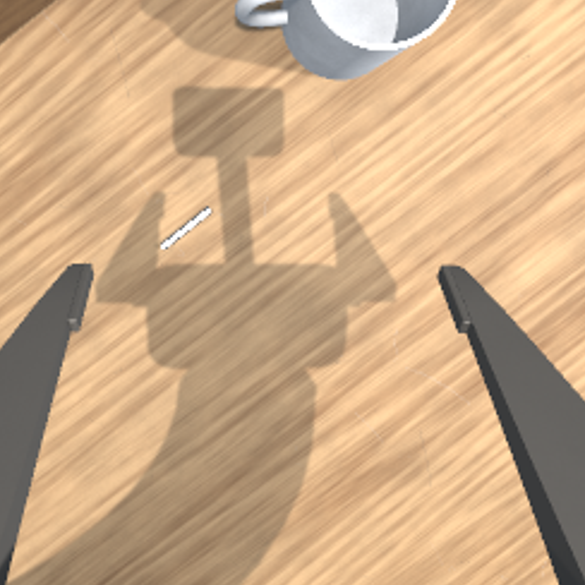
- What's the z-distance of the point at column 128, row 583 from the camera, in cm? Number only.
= 45.9
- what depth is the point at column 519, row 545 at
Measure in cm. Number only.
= 50.4
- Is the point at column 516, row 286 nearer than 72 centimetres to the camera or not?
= yes
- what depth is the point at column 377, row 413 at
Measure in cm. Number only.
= 45.9
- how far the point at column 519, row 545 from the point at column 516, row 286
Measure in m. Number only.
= 0.221
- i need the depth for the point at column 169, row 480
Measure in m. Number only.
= 0.444
